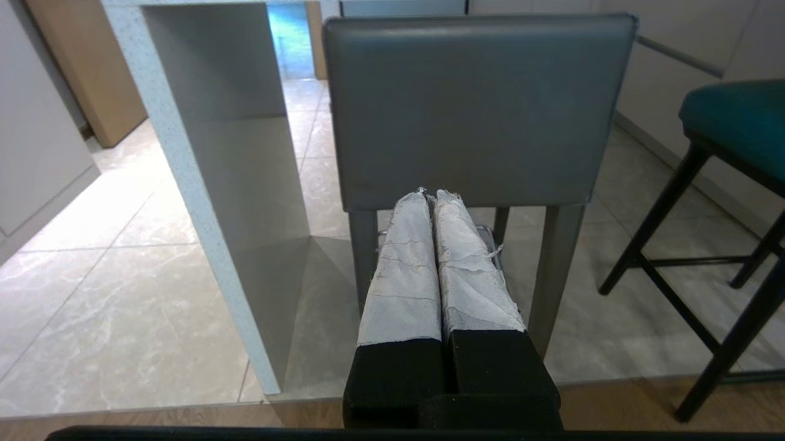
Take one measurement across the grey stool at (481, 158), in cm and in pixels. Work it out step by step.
Real size ≈ 40.2 cm
Endpoints: (333, 119), (592, 187)
Apparent size = √((592 − 333)² + (187 − 119)²) = 268 px
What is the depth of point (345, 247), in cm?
137.6
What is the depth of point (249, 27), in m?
0.816
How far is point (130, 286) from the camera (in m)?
1.248
